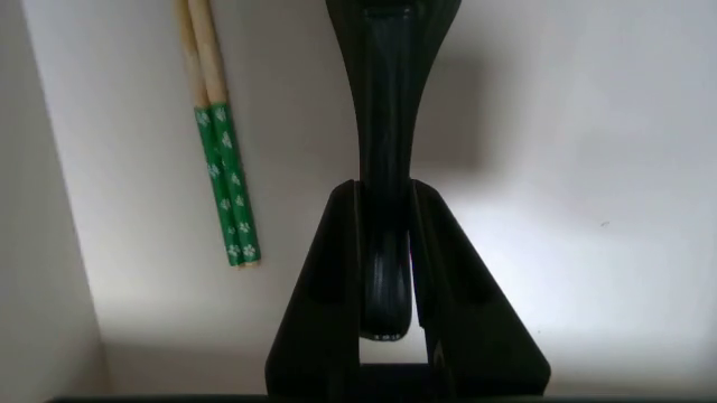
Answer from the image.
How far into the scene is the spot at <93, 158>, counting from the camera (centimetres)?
Roughly 17.3 cm.
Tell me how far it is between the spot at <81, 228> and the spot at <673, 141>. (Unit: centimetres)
Roughly 27.4 cm.
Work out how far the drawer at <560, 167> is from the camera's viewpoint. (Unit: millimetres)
Around 158 mm.
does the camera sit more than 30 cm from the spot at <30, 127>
no
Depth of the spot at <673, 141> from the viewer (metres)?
About 0.151 m from the camera.
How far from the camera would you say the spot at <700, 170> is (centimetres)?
I'd say 15.3 cm.
